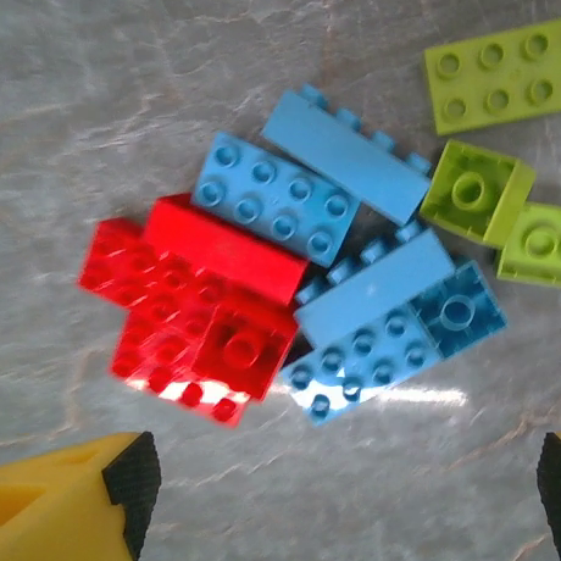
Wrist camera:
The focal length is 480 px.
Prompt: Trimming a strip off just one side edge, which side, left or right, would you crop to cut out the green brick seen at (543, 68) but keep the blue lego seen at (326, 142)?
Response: right

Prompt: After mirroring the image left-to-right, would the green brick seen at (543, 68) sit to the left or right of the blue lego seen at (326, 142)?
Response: left

